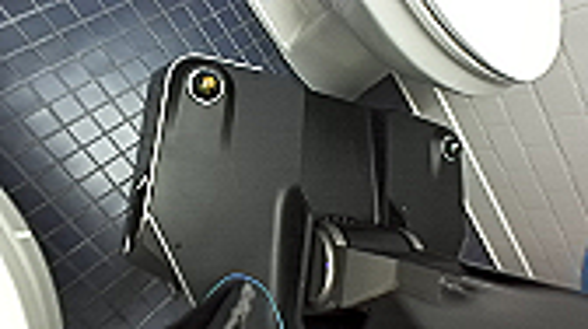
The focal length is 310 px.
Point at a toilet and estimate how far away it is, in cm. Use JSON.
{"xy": [474, 47], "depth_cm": 44.7}
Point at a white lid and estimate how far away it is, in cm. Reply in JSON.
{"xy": [505, 29], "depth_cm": 47.2}
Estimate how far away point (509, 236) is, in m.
1.072
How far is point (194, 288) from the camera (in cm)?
41.3
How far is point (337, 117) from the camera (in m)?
0.627
